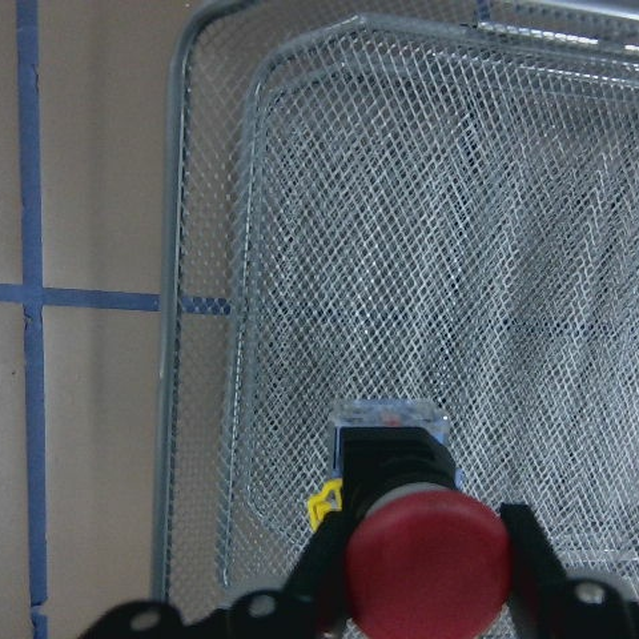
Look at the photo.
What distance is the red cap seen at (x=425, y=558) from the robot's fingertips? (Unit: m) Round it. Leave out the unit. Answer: 0.03
